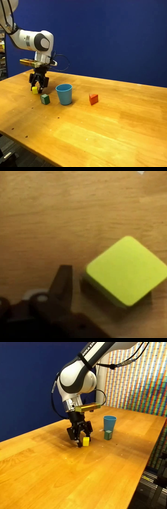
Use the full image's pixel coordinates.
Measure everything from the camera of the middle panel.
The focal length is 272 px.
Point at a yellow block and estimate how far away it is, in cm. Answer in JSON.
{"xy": [128, 271], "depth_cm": 16.4}
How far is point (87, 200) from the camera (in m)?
0.191
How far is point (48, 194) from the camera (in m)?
0.191
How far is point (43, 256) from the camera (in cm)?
18.5
